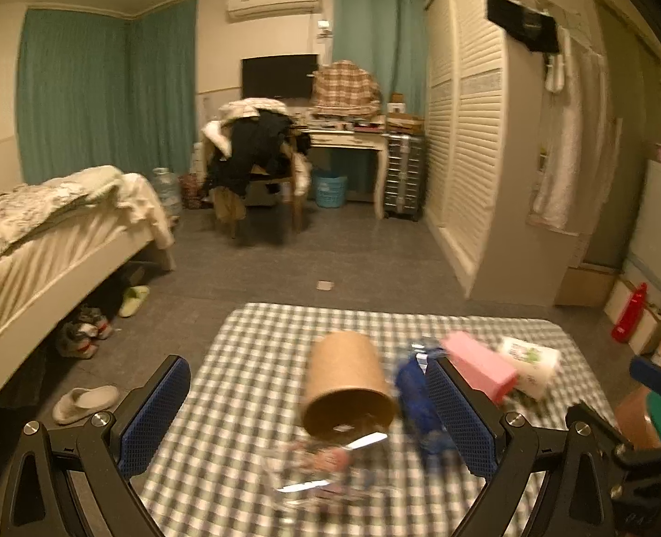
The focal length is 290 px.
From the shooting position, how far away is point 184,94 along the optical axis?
234.3 cm

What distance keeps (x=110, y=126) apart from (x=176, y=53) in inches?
42.93

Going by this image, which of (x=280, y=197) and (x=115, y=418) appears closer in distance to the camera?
(x=115, y=418)

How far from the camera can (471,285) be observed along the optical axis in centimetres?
129.2

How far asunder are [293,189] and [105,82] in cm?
258.7

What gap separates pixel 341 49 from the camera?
2025 mm

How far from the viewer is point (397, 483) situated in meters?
0.20

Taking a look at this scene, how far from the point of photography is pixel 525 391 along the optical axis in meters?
0.26

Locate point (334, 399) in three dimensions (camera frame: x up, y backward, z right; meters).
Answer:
(-0.113, -0.228, 0.005)

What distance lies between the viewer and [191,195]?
2.42 metres

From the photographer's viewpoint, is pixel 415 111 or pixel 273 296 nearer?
pixel 273 296

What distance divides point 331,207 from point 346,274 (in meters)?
1.14

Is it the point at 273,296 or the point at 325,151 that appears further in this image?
the point at 325,151

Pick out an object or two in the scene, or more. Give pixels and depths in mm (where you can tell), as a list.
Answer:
- clear glass cup (327, 475)
- brown paper cup (348, 389): 204 mm
- blue cup (420, 400): 233 mm
- pink cup (480, 370): 252 mm
- white paper cup (531, 361): 260 mm

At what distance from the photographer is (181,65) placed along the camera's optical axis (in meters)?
2.18

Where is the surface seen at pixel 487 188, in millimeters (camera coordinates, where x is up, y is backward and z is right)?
(401, -1243, 792)

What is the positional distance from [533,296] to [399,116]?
168.0 cm

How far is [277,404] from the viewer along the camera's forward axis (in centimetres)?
27.2
